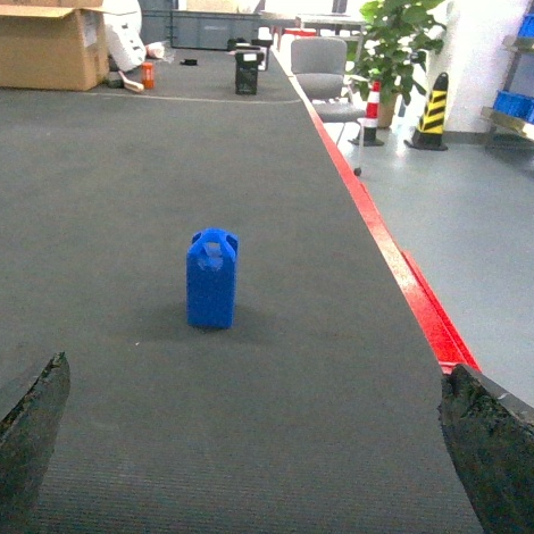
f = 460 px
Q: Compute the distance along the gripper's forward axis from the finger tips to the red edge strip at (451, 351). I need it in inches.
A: 10 inches
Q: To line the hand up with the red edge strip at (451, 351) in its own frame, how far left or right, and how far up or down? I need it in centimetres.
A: 21 centimetres to the right; 22 centimetres down
